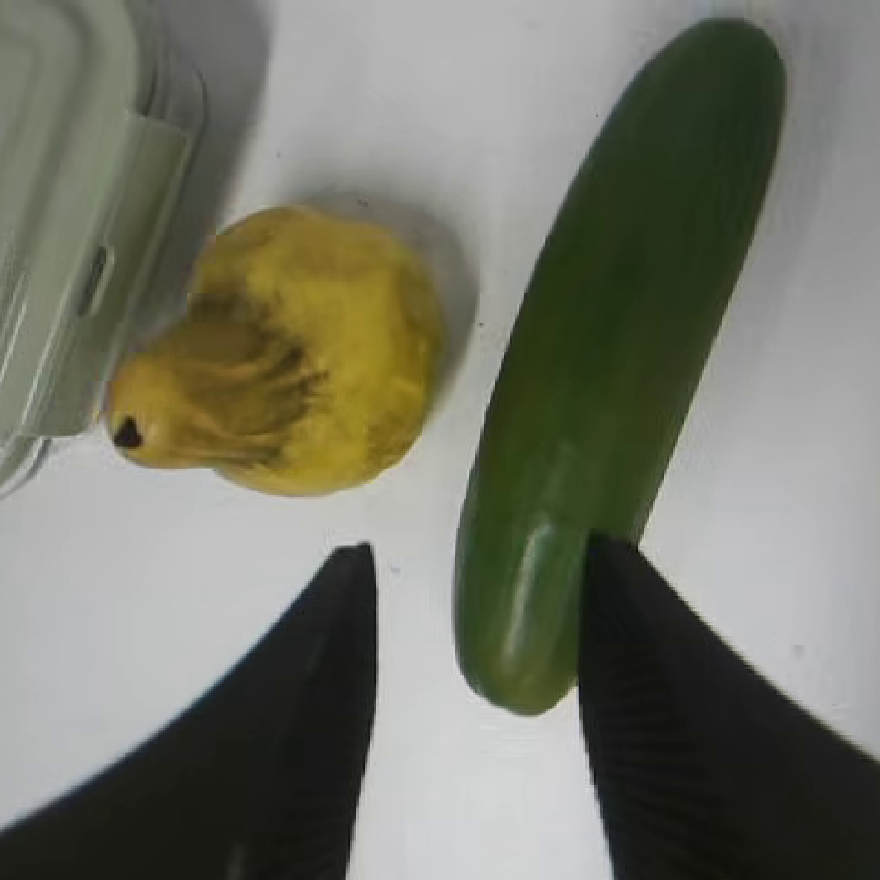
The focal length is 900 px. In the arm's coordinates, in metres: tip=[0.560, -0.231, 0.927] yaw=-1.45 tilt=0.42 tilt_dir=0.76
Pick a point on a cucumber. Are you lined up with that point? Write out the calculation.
Cucumber: at (609, 351)
Going straight down, the gripper lands at: (570, 477)
Offset right in the image ≈ 0.009 m
Offset up in the image ≈ 0.030 m
Image right, in the arm's axes = (cos(yaw), sin(yaw)) = (cos(-1.45), sin(-1.45)) = (0.121, -0.993)
Image up, in the arm's axes = (-sin(yaw), cos(yaw)) = (0.993, 0.121)
Move = offset right × image right + offset up × image up = 0.009 × (0.121, -0.993) + 0.030 × (0.993, 0.121) = (0.031, -0.005) m
Goal = tip + move = (0.560, -0.231) + (0.031, -0.005) = (0.591, -0.236) m
Length of the move = √(0.031² + (-0.005)²) = 0.031 m
Lined up (within 0.02 m)? 0.031 ≥ 0.02, so no
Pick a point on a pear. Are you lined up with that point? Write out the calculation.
Pear: at (281, 354)
Going straight down, the gripper lands at: (570, 477)
Offset right in the image ≈ -0.061 m
Offset up in the image ≈ 0.030 m
Image right, in the arm's axes = (cos(yaw), sin(yaw)) = (cos(-1.45), sin(-1.45)) = (0.121, -0.993)
Image up, in the arm's axes = (-sin(yaw), cos(yaw)) = (0.993, 0.121)
Move = offset right × image right + offset up × image up = -0.061 × (0.121, -0.993) + 0.030 × (0.993, 0.121) = (0.022, 0.064) m
Goal = tip + move = (0.560, -0.231) + (0.022, 0.064) = (0.582, -0.167) m
Length of the move = √(0.022² + 0.064²) = 0.068 m
Lined up (within 0.02 m)? 0.068 ≥ 0.02, so no
